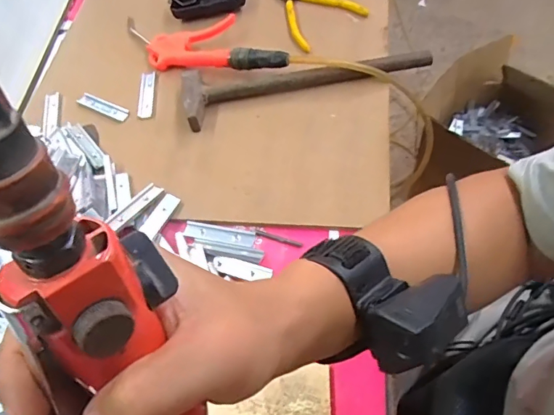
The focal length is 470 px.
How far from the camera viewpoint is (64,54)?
2.230ft

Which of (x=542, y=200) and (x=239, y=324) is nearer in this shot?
(x=239, y=324)

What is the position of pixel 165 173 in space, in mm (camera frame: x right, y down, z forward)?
(-130, -40, 544)

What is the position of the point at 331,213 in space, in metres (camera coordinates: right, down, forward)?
(0.057, 0.006, 0.490)

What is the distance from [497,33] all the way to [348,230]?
129.7 centimetres

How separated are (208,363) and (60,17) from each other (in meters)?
0.719

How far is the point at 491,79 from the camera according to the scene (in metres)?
1.119

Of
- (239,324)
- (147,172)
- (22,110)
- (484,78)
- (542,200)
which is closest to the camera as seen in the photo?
(239,324)

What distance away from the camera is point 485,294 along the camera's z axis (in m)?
0.331

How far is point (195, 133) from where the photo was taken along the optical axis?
1.852 ft

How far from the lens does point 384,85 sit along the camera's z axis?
558mm

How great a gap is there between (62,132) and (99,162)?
74mm

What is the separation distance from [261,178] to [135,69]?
0.836ft

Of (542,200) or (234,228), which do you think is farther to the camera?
(234,228)

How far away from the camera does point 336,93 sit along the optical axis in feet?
1.862

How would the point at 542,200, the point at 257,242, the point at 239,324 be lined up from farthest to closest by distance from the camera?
1. the point at 257,242
2. the point at 542,200
3. the point at 239,324

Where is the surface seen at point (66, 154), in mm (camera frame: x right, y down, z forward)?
(-247, -62, 547)

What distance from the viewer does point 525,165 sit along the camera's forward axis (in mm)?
328

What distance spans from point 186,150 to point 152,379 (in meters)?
0.420

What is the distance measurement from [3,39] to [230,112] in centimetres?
37.0

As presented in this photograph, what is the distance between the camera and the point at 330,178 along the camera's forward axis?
517 millimetres

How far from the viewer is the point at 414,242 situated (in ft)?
1.003

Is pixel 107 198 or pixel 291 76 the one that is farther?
pixel 291 76
